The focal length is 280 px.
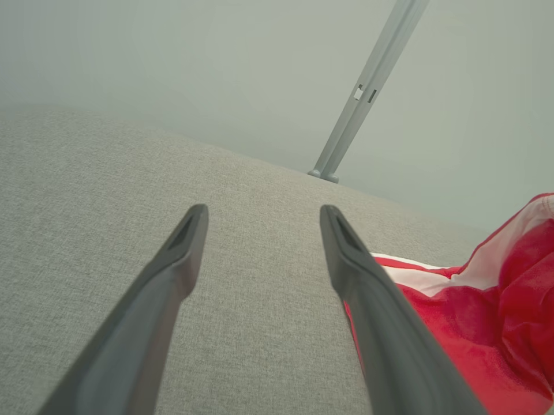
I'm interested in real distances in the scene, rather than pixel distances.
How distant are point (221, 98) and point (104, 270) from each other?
57.2 cm

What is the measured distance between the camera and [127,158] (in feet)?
1.032

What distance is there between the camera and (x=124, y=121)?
39.1 centimetres

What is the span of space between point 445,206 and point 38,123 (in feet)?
3.452

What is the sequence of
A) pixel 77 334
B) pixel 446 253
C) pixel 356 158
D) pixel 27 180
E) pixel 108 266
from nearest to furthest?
pixel 77 334, pixel 108 266, pixel 27 180, pixel 446 253, pixel 356 158

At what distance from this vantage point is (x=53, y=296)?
173 mm

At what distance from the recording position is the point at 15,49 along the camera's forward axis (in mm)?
553

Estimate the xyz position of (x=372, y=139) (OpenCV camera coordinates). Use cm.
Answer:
(26.1, -18.8, 78.8)

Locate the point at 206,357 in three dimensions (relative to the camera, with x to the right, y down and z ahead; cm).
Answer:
(-4.6, 9.9, 18.4)

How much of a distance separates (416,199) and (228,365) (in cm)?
88.3

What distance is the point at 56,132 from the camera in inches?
12.23

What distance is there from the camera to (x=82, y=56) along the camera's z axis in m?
0.583

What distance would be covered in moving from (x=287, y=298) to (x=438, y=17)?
730 mm

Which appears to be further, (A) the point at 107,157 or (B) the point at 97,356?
(A) the point at 107,157

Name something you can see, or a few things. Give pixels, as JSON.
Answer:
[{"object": "garment", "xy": [509, 311]}]

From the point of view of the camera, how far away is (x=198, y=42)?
60.0cm

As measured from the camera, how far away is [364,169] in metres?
0.840

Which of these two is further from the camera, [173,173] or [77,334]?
[173,173]
